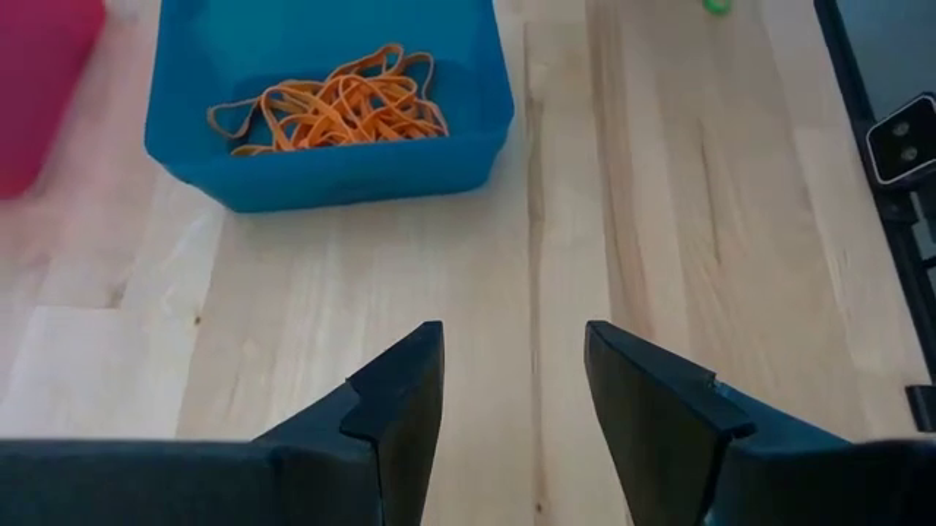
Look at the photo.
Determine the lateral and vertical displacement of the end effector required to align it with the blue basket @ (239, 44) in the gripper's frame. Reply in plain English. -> It's 16.1 centimeters to the left and 8.8 centimeters up.
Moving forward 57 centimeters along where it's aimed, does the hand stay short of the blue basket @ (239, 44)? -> no
